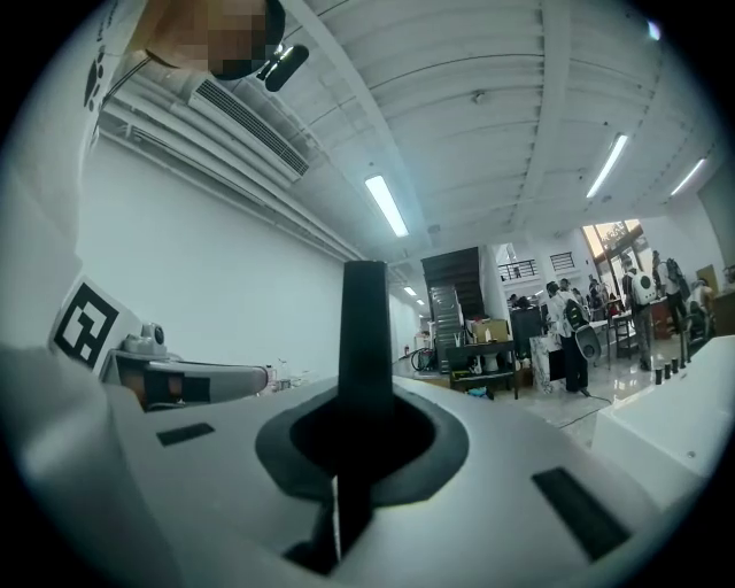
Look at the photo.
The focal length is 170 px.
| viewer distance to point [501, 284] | 270.2 cm. |
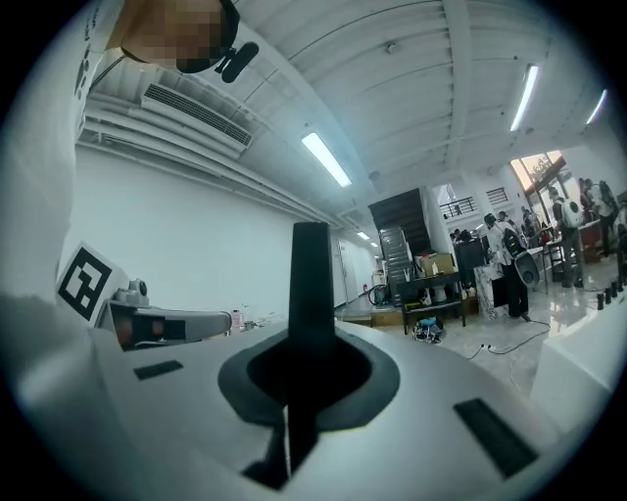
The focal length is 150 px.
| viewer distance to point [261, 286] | 196.2 cm. |
